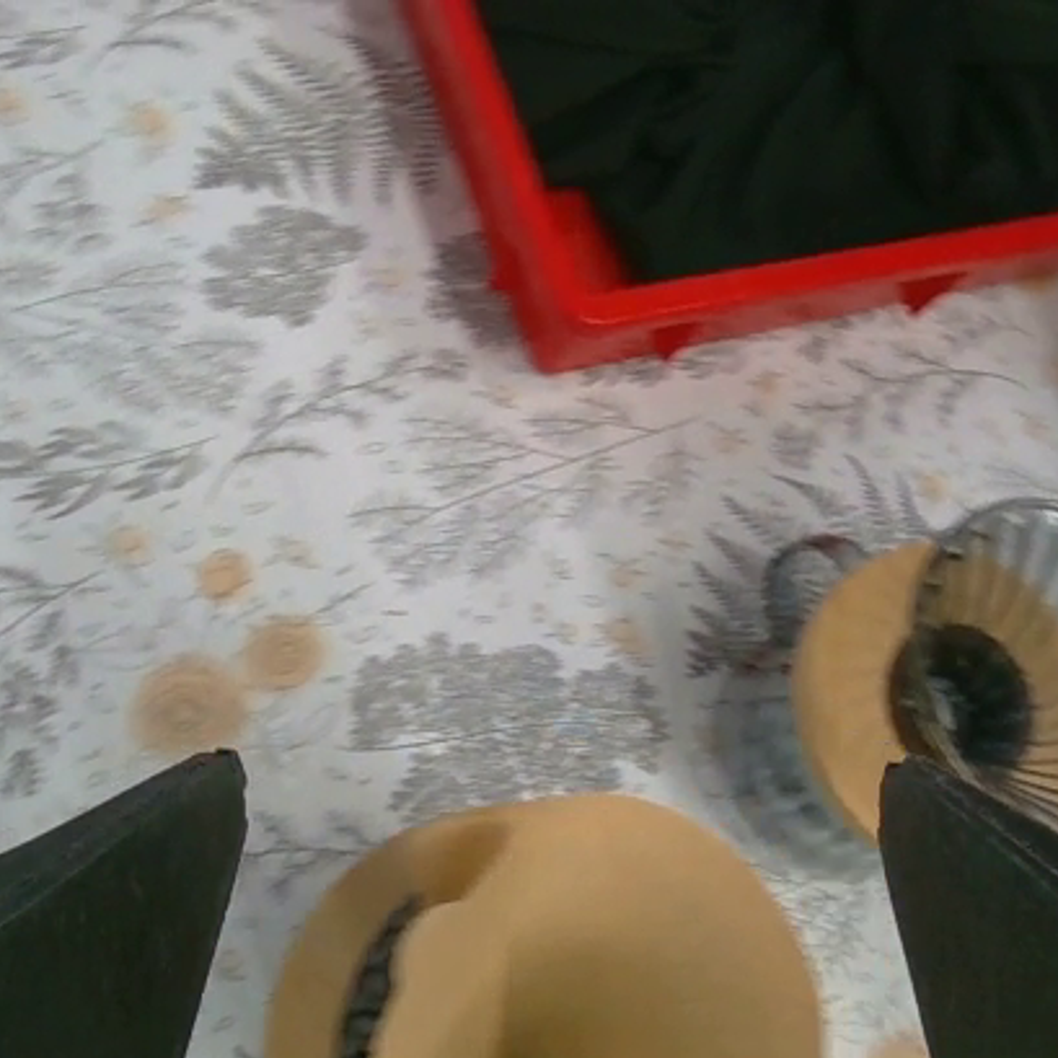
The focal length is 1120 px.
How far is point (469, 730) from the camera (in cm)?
44.6
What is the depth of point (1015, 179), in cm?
53.1
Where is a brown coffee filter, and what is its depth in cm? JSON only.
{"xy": [601, 1041], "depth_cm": 26.0}
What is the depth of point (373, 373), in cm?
47.7
